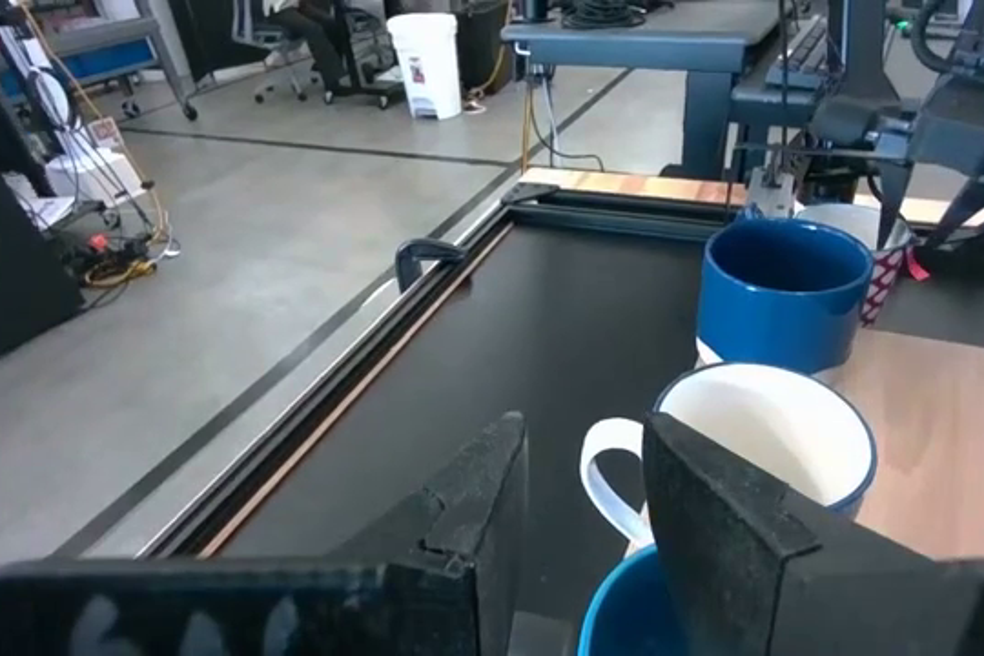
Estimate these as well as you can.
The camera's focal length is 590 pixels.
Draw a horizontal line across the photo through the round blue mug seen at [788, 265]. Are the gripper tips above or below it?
below
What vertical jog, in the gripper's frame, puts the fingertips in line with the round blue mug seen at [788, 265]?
down 4.4 centimeters
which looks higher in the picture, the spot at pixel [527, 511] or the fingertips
the fingertips
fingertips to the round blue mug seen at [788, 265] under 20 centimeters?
no
